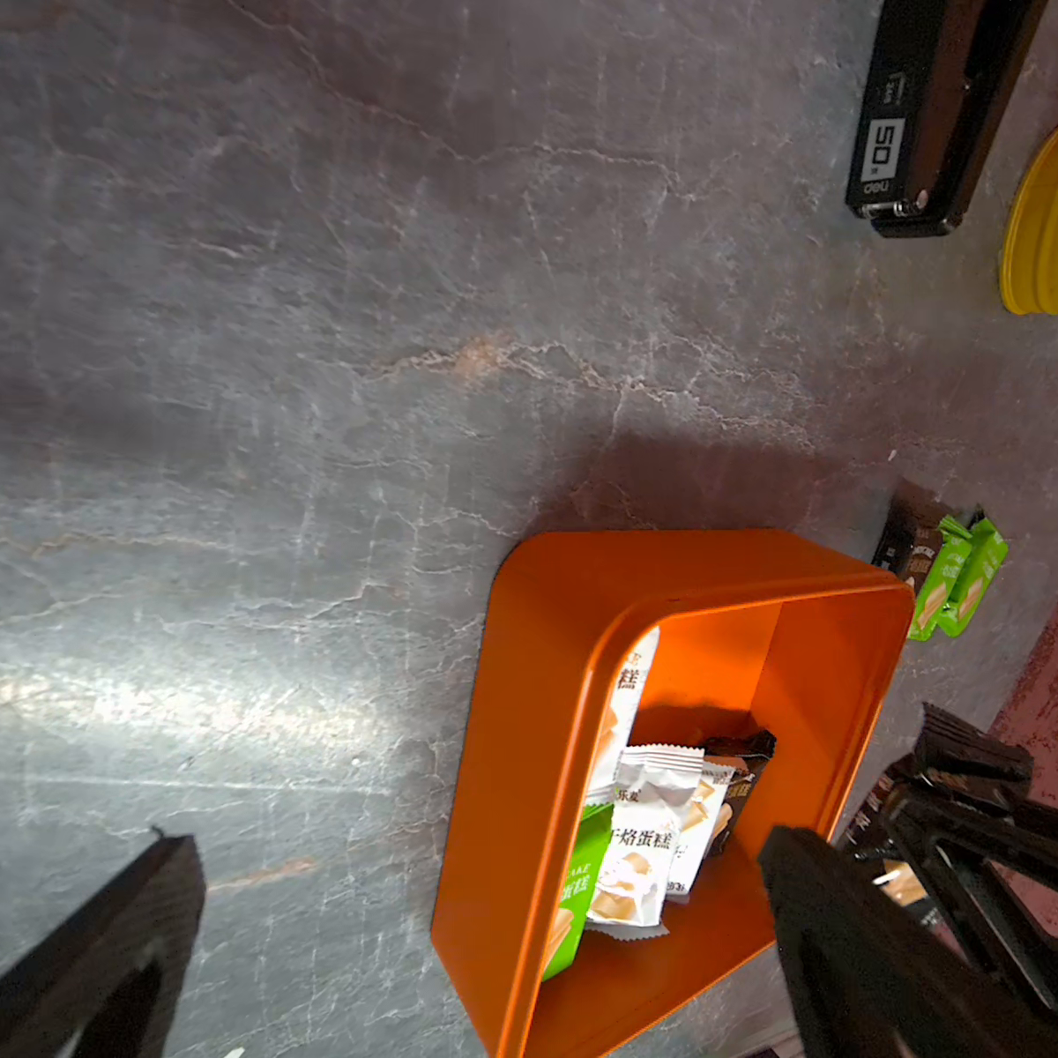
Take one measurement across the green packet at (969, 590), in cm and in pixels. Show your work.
Real size ≈ 7.7 cm
Edges: (951, 637), (994, 527)
Size in pixels = √((994 - 951)² + (637 - 527)²) = 118 px
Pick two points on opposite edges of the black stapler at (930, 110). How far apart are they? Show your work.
Real size ≈ 4.9 cm
Edges: (864, 96), (998, 125)
Size in pixels = √((998 - 864)² + (125 - 96)²) = 137 px
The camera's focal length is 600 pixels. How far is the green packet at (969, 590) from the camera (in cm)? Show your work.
Distance from the camera = focal length × real size / size in pixels = 600 × 7.7 / 118 = 39.2 cm
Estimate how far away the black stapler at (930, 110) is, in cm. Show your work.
Distance from the camera = focal length × real size / size in pixels = 600 × 4.9 / 137 = 21.5 cm
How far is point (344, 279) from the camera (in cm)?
15.2
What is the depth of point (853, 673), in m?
0.28
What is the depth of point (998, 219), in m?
0.31
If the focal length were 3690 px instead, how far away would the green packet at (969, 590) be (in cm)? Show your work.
Distance from the camera = focal length × real size / size in pixels = 3690 × 7.7 / 118 = 240.8 cm
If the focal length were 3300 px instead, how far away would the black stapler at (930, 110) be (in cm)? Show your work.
Distance from the camera = focal length × real size / size in pixels = 3300 × 4.9 / 137 = 118.0 cm
